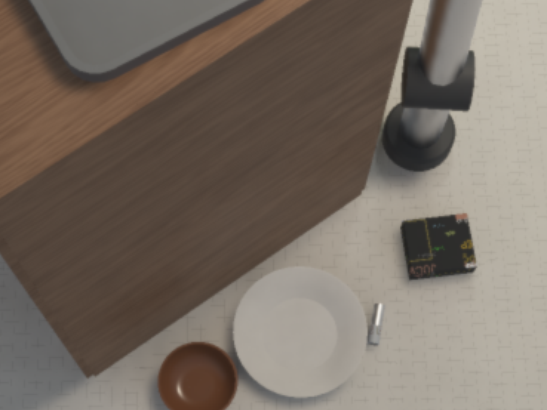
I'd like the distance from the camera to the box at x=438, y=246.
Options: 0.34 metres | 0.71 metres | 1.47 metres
1.47 metres

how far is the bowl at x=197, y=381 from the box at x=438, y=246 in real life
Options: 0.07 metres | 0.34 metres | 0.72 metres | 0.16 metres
0.34 metres

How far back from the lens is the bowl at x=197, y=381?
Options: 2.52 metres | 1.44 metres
1.44 metres

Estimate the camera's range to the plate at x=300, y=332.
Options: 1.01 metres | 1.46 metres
1.46 metres

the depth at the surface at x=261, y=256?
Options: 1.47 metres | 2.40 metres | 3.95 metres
1.47 metres

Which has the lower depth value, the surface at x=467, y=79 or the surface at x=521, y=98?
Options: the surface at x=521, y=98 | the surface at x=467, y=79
the surface at x=467, y=79

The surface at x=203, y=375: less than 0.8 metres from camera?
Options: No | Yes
No

